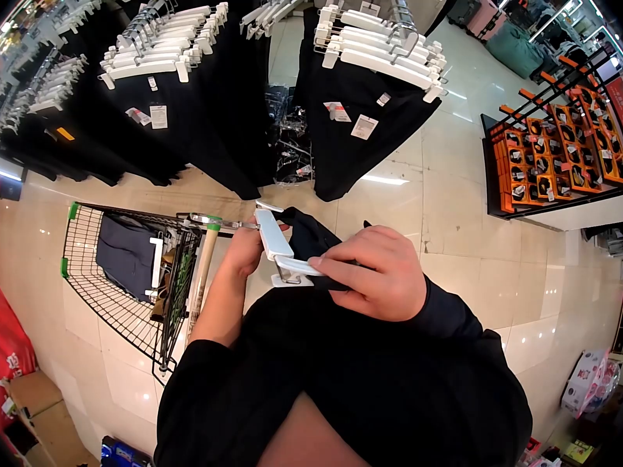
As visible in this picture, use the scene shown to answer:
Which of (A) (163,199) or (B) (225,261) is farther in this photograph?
(A) (163,199)

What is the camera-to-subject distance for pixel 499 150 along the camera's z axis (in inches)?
62.14

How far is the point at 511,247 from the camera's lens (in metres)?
1.589

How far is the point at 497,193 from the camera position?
5.245 ft

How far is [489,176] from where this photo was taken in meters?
1.645

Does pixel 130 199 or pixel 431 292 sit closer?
pixel 431 292

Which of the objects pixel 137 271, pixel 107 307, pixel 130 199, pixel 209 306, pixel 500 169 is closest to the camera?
pixel 209 306

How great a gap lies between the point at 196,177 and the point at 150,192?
1.246 ft

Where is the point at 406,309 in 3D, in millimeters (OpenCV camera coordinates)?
(99, 79, 226)

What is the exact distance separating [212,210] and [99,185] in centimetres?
114.1

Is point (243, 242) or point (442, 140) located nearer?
point (243, 242)

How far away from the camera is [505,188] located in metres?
1.578

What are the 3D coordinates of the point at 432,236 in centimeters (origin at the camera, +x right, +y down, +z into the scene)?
(86.8, 2.6, 157.5)

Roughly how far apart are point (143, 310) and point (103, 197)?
3.756ft

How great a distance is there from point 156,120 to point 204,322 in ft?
1.956

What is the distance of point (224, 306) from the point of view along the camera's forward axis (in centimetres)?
39.8

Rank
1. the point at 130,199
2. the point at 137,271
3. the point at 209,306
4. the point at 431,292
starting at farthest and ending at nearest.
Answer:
the point at 130,199 > the point at 137,271 > the point at 209,306 > the point at 431,292

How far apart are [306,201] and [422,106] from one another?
3.596ft

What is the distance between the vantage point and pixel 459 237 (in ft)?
5.225

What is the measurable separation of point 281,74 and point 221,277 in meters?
1.871

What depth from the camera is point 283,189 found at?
4.934 feet

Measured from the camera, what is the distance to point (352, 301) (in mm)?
249

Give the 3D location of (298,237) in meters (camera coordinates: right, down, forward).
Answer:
(-0.019, 0.006, 0.359)
